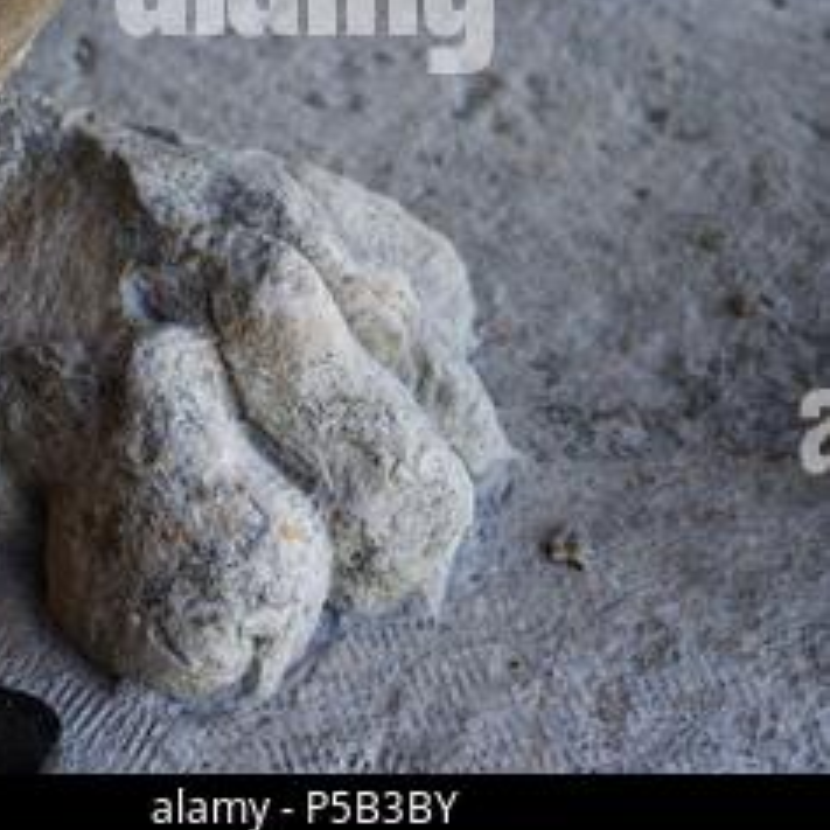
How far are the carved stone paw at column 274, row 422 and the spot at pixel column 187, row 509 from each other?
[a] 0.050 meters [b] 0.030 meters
a

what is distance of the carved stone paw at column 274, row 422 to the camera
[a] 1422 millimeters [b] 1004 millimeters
a

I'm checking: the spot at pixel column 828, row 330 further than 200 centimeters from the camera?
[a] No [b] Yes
a

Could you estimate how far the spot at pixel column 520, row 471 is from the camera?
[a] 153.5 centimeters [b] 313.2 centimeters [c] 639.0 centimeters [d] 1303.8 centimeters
a

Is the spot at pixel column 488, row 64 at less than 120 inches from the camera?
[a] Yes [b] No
a

